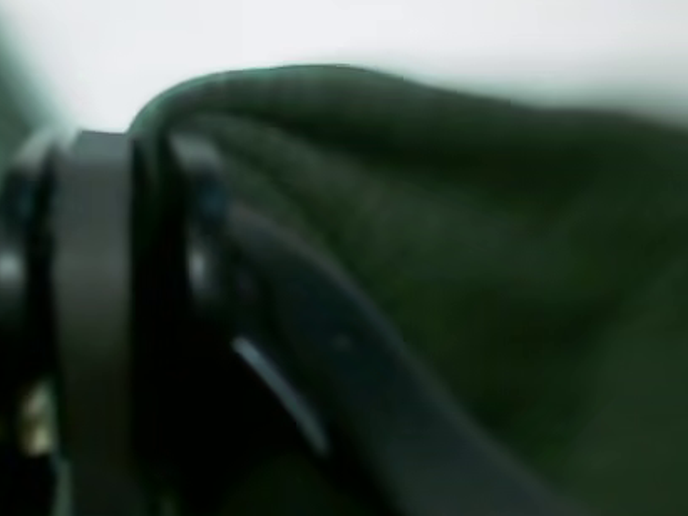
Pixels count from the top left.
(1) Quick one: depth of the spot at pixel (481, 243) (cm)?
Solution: 16.5 cm
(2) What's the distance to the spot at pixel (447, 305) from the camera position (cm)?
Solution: 16.5 cm
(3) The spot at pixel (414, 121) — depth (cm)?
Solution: 16.9 cm
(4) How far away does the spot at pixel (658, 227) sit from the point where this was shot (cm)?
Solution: 15.8 cm
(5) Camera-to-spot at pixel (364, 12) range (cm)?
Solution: 18.5 cm
